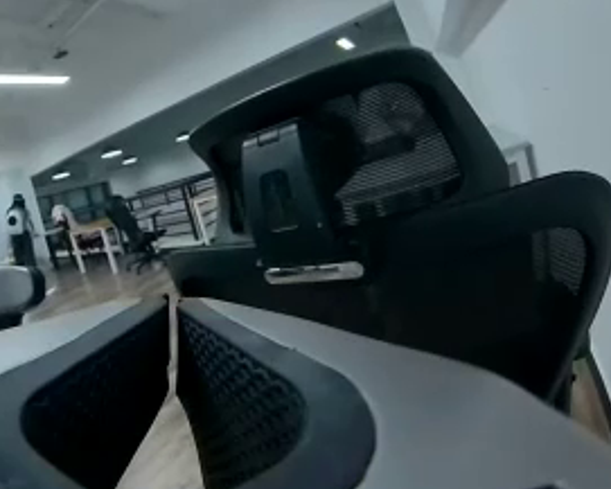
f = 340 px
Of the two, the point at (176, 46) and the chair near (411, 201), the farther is the point at (176, 46).
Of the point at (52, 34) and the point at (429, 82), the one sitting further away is the point at (52, 34).
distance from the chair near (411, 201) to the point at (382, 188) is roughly 0.03 m
